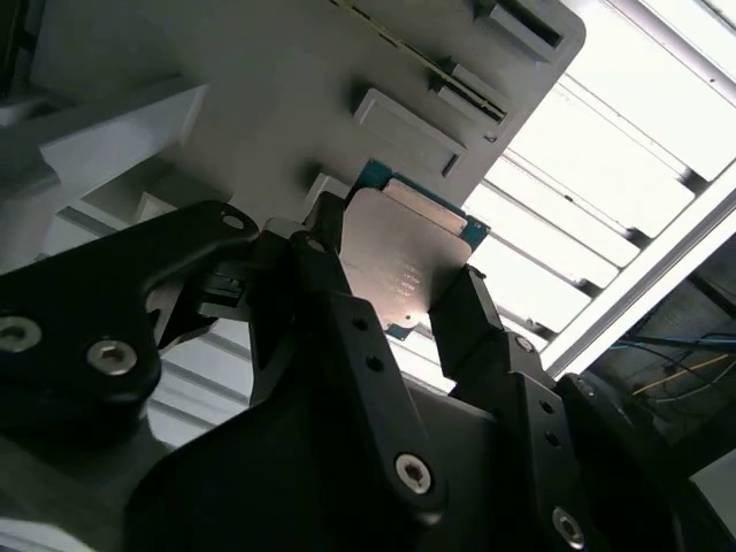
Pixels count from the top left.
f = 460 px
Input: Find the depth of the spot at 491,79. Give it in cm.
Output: 21.4 cm.
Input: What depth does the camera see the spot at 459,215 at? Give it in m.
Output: 0.140 m.
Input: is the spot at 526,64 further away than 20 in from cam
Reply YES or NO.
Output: NO.
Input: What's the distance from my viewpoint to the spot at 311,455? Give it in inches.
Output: 2.6 in.
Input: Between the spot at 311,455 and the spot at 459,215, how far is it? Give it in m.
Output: 0.093 m.
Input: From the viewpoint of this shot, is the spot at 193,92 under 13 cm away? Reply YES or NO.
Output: NO.
